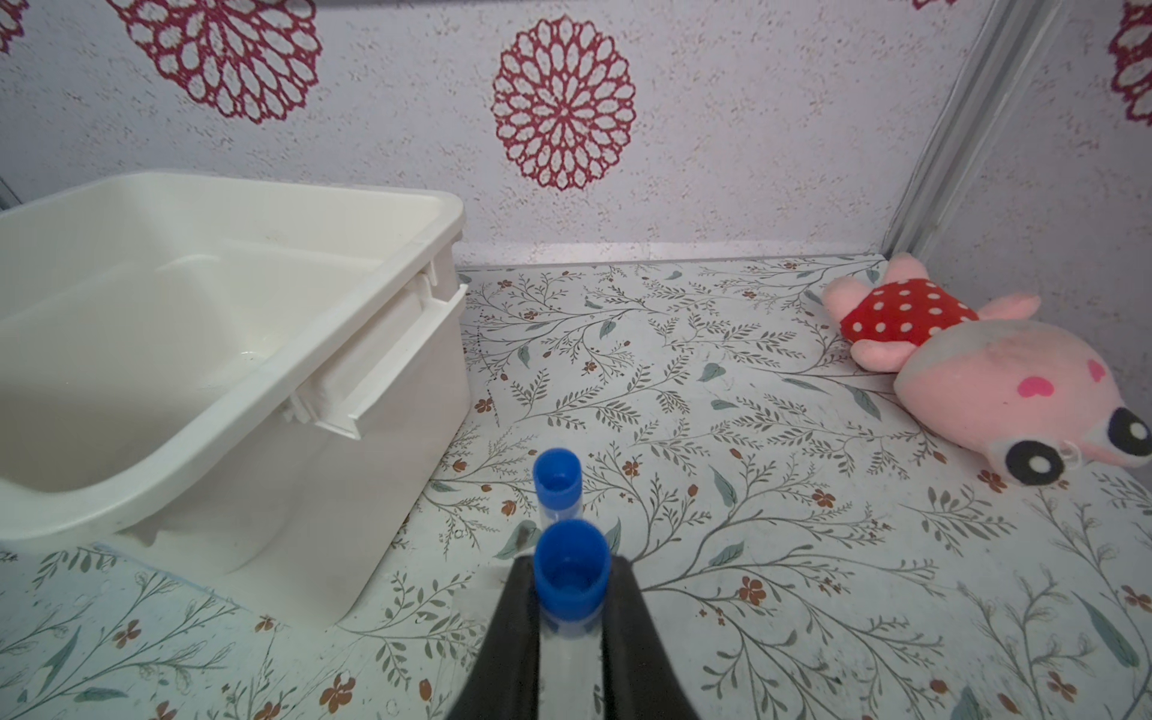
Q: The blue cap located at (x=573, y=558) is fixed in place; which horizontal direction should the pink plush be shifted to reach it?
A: Left.
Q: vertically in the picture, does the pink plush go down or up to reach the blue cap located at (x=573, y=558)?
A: Down.
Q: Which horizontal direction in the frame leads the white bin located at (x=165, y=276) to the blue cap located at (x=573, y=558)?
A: Right.
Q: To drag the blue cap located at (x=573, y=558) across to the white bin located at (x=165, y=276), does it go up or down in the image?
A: Up.
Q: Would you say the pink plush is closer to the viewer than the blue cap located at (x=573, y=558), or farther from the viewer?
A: Farther.
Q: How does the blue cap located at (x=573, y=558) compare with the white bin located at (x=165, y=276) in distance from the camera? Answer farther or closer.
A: Closer.
